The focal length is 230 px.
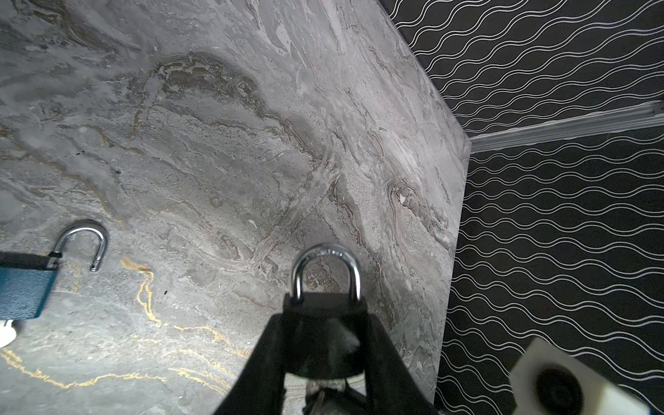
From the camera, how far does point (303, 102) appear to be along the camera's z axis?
34.7cm

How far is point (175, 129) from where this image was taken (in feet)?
0.806

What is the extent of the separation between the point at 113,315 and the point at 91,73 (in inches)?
8.07

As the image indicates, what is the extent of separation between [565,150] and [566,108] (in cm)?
10.1

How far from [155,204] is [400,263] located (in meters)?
0.435

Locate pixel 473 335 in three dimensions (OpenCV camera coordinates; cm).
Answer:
(37.6, 33.8, 59.1)

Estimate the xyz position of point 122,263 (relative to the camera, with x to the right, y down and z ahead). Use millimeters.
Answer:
(-191, 61, 218)

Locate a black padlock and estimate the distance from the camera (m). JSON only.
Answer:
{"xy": [325, 323], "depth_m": 0.079}

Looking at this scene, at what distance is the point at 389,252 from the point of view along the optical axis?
1.538ft

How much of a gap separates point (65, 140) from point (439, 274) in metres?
0.690

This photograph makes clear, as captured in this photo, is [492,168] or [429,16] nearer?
[429,16]

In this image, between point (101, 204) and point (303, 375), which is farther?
point (101, 204)

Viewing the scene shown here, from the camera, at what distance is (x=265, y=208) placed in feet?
1.006

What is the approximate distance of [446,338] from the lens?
63.6cm

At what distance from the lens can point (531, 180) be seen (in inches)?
25.05

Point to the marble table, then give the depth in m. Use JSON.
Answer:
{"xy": [215, 144], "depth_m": 0.270}

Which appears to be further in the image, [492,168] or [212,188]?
[492,168]

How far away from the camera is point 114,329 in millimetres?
213

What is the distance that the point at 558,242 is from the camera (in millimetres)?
542
